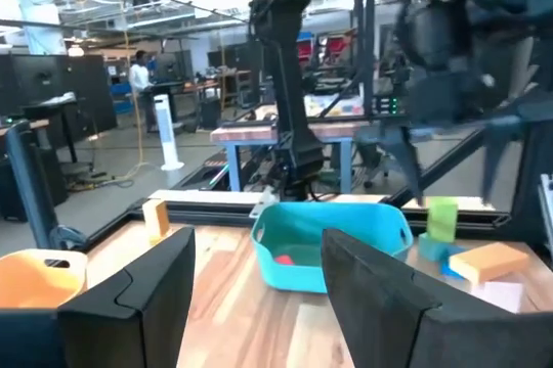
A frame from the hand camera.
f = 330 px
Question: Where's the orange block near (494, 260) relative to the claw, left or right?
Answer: Right.

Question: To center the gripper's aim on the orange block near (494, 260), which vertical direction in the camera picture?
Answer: Down.

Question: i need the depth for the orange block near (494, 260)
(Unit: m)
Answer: About 0.309m.

